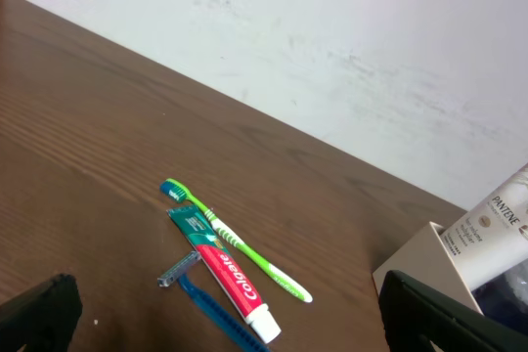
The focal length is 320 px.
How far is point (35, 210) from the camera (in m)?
0.263
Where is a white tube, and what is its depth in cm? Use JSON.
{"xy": [488, 239], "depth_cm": 25.5}
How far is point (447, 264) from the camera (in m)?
0.266
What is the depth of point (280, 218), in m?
0.377
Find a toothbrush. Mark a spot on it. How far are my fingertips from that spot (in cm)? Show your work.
Where the fingertips would meet: pixel (219, 289), depth ≈ 9.5 cm
Toothbrush: pixel (173, 187), depth ≈ 33.3 cm
Forward = object depth - fingertip depth = 33.3 - 9.5 = 23.8 cm
Right of the fingertips ≈ -5.1 cm
Down from the fingertips ≈ -2.3 cm
Distance = sqrt(forward^2 + right^2 + down^2) = sqrt(23.8^2 + (-5.1)^2 + (-2.3)^2) = 24.4 cm
